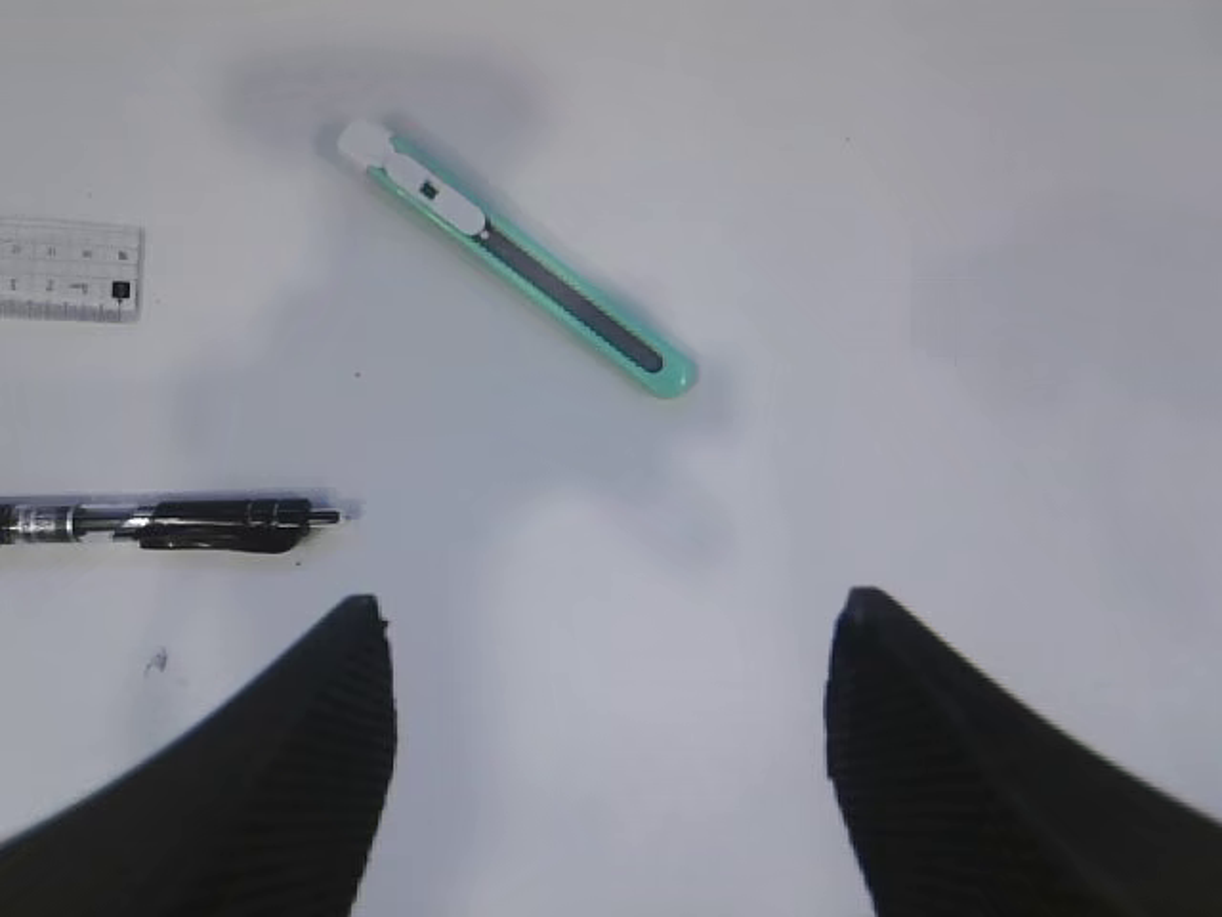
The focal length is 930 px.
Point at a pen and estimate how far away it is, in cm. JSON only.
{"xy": [256, 526], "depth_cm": 27.4}
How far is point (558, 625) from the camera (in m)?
0.28
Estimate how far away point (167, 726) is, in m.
0.28
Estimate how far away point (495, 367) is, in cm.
29.0
